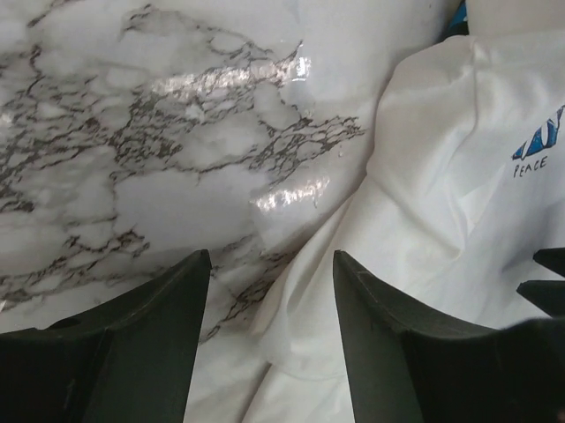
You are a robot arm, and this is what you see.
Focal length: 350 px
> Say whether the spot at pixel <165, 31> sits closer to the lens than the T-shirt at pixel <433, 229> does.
yes
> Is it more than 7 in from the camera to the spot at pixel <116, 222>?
no
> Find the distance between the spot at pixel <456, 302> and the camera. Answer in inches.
11.0 in or so.
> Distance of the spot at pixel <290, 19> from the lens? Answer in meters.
Somewhere near 0.148 m.
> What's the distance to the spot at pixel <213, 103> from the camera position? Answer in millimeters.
That's 141 mm.
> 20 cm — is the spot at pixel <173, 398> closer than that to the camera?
yes
